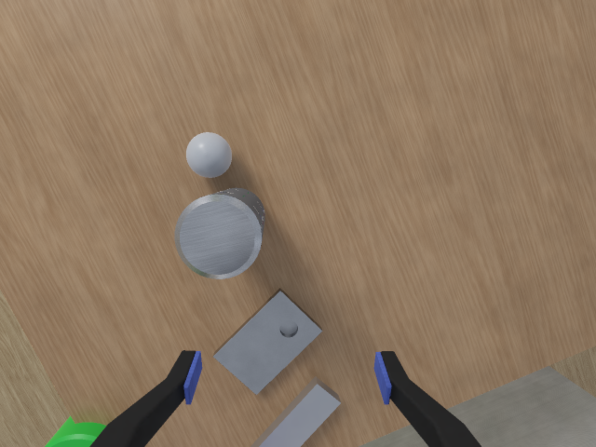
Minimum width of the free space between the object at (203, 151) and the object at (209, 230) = 1.4 centimetres
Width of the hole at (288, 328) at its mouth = 1.8 centimetres
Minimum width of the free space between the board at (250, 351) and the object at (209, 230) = 5.8 centimetres
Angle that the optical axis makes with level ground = 81 deg
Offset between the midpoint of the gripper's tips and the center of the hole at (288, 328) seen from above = 6.8 centimetres
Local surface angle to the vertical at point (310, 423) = 90 deg
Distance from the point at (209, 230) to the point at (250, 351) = 18.8 centimetres
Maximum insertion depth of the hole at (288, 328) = 0.7 centimetres
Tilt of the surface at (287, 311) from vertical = 90 deg
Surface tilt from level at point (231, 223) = 0 deg
